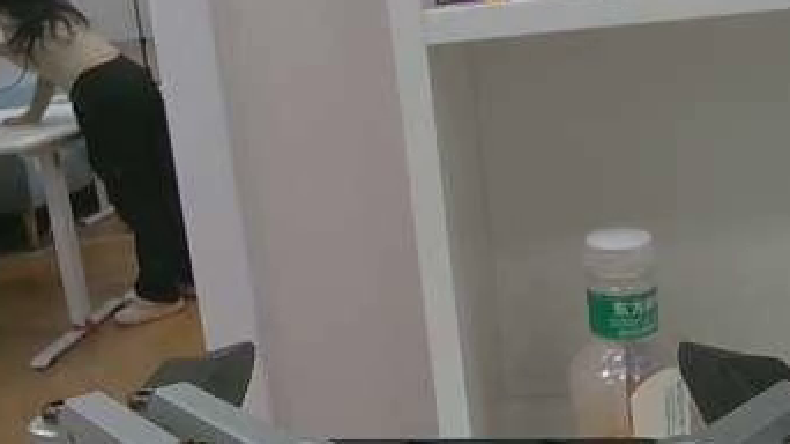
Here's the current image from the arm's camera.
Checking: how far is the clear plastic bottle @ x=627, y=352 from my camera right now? 524 millimeters
